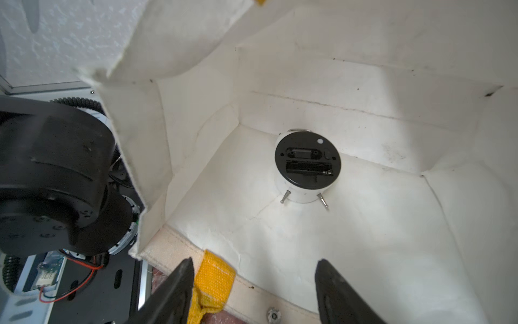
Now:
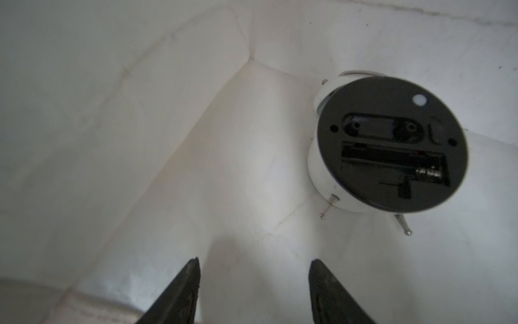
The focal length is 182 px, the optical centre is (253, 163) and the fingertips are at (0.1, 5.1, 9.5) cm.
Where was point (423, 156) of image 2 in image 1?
[322, 165]
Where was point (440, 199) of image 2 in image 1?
[330, 182]
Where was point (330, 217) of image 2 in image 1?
[289, 207]
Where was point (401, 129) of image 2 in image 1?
[312, 153]
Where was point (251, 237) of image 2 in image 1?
[244, 218]
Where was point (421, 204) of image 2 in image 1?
[322, 184]
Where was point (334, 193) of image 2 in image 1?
[287, 189]
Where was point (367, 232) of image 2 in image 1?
[309, 213]
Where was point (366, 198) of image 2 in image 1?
[298, 184]
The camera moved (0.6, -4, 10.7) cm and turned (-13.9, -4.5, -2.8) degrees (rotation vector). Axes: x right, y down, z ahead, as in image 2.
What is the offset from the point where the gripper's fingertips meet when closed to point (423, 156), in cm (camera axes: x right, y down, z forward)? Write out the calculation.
In image 1: (322, 165)
Lens distortion: small
With the camera's turn undone = (322, 165) rotated by (13.9, 4.5, 2.8) degrees = (342, 123)
Disparity in x = 342 - 423 = -81 px
Pixels from centre = 342 - 253 = 89 px
Depth = (focal length × move right - pixels from centre × move ahead) / disparity = (182 × 0.6 - 89 × 10.7) / (-81) = (109.2 - 952.3) / (-81) = -843.1 / (-81) = 10.4 cm
Right of the camera = (x - centre x) × depth / focal length = (423 - 253) × 10.4 / 182 = 9.7 cm
Down from the camera = (y - centre y) × depth / focal length = (156 - 163) × 10.4 / 182 = -0.4 cm
From the fingertips = (right, down, depth) - fingertips = (9.7, -0.4, 10.4) - (0.1, 5.1, 9.5) = (9.6, -5.5, 0.9) cm
Would the fingertips close on that exact spot? no
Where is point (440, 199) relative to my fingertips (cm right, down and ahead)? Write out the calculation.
In image 1: (330, 182)
Lens distortion: small
With the camera's turn undone = (330, 182) rotated by (13.9, 4.5, 2.8) degrees = (348, 142)
Disparity in x = 348 - 440 = -92 px
Pixels from centre = 348 - 253 = 95 px
Depth = (focal length × move right - pixels from centre × move ahead) / disparity = (182 × 0.6 - 95 × 10.7) / (-92) = (109.2 - 1016.5) / (-92) = -907.3 / (-92) = 9.9 cm
Right of the camera ≈ 10.3 cm
Down from the camera ≈ 1.8 cm
From the fingertips = (right, down, depth) - fingertips = (10.3, 1.8, 9.9) - (0.1, 5.1, 9.5) = (10.2, -3.3, 0.4) cm
Would the fingertips close on that exact spot? no
